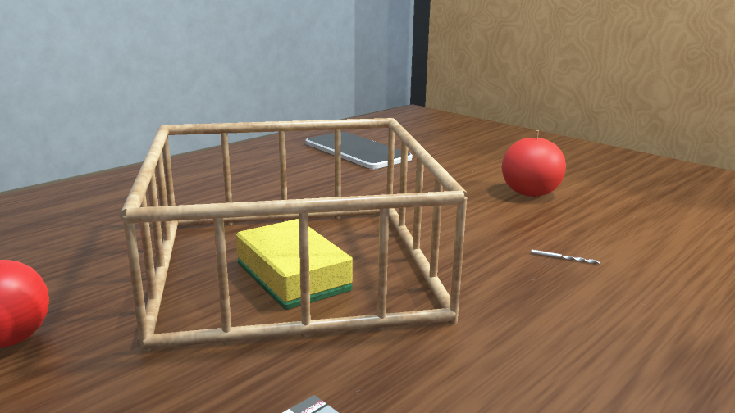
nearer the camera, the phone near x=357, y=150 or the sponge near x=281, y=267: The sponge
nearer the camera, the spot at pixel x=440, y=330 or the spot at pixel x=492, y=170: The spot at pixel x=440, y=330
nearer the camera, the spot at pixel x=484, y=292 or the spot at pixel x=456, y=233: The spot at pixel x=456, y=233
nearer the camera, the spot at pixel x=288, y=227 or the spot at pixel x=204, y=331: The spot at pixel x=204, y=331
